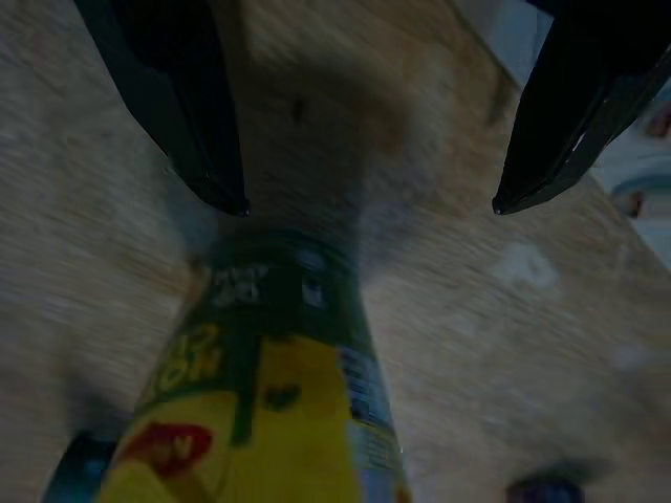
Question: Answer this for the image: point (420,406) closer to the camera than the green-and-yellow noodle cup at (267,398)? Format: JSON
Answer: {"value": false}

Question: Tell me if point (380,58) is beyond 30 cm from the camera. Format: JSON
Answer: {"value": false}

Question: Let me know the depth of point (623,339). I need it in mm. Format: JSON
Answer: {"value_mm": 220}

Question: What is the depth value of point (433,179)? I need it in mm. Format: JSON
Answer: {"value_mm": 149}

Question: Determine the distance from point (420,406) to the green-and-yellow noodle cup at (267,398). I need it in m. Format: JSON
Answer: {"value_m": 0.188}

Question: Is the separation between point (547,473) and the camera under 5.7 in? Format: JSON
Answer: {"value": false}

